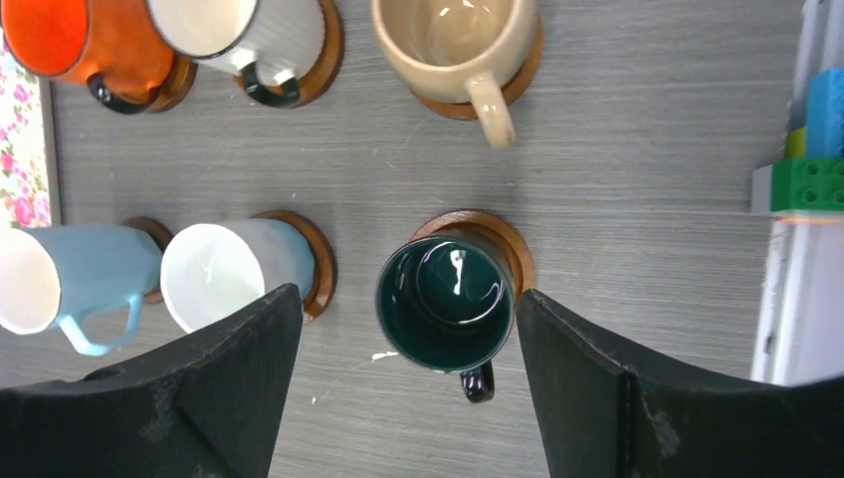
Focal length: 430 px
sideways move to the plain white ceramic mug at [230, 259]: left 5.5 inches
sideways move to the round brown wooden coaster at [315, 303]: left 3.5 inches
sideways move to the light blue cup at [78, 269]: left 10.2 inches
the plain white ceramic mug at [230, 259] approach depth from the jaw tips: 4.8 inches
